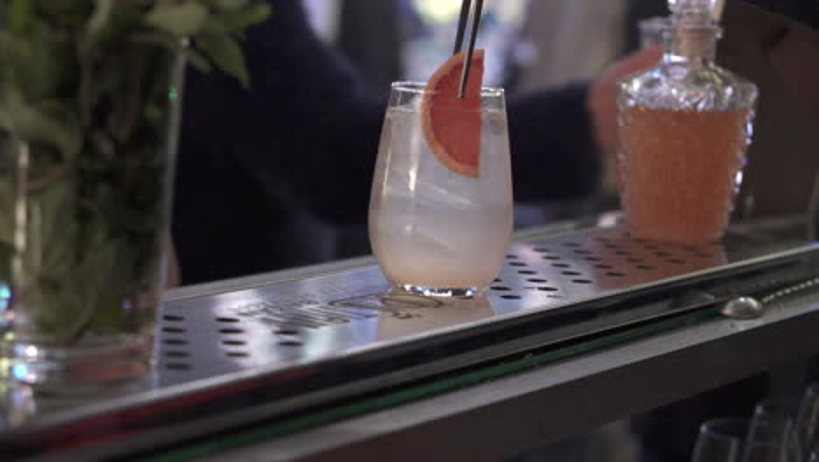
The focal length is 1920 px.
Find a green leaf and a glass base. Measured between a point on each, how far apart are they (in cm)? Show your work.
Green leaf: pixel (174, 48), depth ≈ 89.2 cm
Glass base: pixel (438, 291), depth ≈ 112.6 cm
Gap across the image ≈ 17.5 cm
Depth gap = 112.6 - 89.2 = 23.4 cm
Straight-line distance = √(gap across the image² + depth gap²) = √(17.5² + 23.4²) = 29.2 cm
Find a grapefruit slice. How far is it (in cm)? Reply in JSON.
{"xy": [455, 114], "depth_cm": 110.2}
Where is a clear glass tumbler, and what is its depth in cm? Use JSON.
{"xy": [441, 196], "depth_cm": 109.8}
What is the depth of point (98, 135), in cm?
88.2
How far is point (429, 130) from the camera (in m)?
1.10
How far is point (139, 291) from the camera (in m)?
0.92
